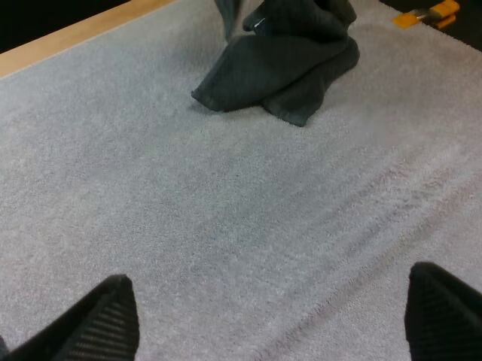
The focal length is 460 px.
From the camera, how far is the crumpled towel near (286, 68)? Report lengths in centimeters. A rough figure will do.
55 centimeters from the camera.

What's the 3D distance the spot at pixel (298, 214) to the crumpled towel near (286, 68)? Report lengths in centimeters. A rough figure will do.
roughly 19 centimeters

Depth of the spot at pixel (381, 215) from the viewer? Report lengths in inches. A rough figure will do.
Close to 18 inches.

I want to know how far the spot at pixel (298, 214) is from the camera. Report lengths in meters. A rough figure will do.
The camera is 0.46 meters from the spot at pixel (298, 214).

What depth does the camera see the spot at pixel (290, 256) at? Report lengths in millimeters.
It's 432 millimeters away.

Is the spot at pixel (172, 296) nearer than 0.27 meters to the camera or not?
no

